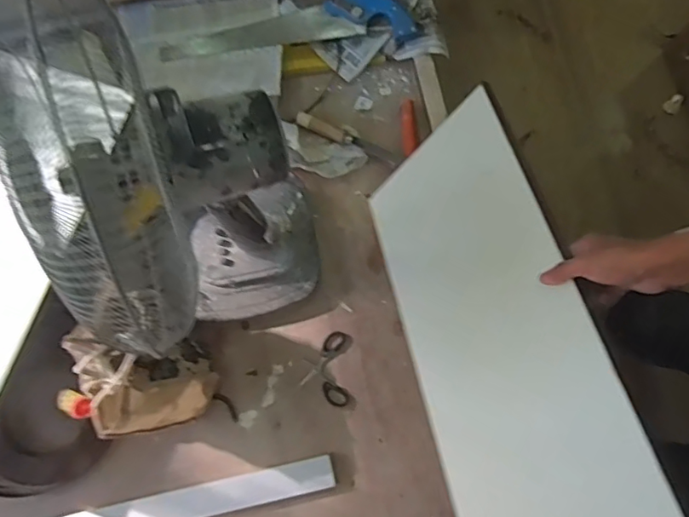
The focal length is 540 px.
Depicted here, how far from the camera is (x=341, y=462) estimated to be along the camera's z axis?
36.71 inches

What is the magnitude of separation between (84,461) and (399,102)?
870 millimetres

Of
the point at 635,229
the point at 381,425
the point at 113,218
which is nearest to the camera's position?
the point at 113,218

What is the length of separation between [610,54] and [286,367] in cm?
124.1

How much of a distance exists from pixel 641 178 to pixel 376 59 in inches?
31.94

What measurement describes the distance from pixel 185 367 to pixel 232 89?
502mm

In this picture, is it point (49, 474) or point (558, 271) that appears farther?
point (49, 474)

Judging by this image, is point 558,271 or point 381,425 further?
point 381,425

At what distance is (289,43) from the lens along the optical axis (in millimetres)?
1093

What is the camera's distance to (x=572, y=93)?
1444mm

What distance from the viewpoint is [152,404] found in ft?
2.78

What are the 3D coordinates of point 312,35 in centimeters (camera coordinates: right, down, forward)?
(-6.4, -44.8, 108.9)

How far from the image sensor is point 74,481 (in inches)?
37.85

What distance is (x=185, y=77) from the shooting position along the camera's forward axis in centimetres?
108.8

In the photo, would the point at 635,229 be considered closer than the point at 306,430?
No

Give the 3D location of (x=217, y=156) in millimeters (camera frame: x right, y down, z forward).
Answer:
(-132, -107, 574)

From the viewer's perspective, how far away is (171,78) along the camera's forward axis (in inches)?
43.33

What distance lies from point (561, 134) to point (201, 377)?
1.10m

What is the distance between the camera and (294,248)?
978 mm

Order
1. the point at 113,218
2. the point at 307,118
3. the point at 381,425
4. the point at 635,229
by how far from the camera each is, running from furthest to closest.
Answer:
the point at 635,229 → the point at 307,118 → the point at 381,425 → the point at 113,218

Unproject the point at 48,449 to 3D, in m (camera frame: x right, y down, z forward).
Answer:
(-0.515, 0.334, 0.973)

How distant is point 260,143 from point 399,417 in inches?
22.53

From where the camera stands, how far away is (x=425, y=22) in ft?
3.44
